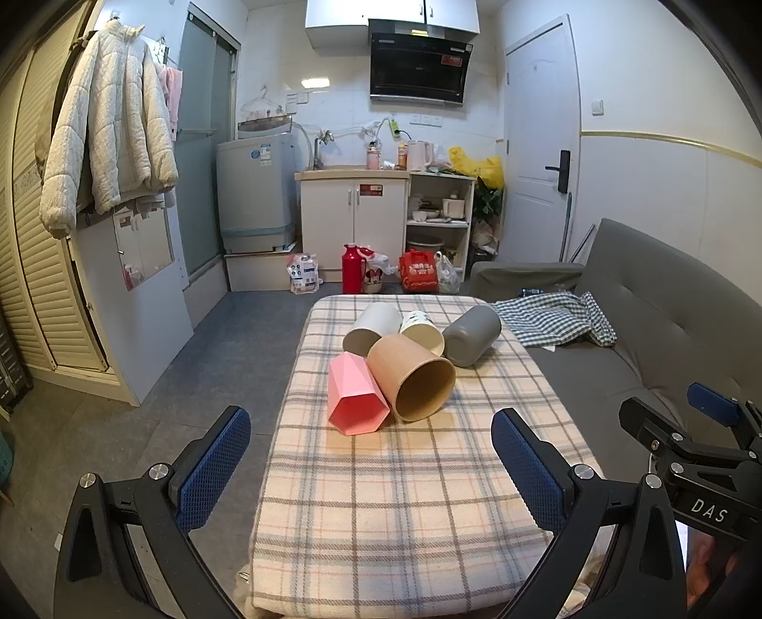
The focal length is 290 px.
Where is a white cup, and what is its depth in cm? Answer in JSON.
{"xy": [374, 329], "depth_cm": 41.1}
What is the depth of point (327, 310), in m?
0.604
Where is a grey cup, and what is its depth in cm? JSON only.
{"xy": [471, 336], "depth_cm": 41.7}
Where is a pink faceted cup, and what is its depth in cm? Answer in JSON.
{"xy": [355, 398], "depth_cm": 30.5}
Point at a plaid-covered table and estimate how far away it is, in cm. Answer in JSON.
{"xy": [405, 524], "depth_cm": 22.9}
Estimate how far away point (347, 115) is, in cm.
184.9
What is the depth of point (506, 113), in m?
1.682
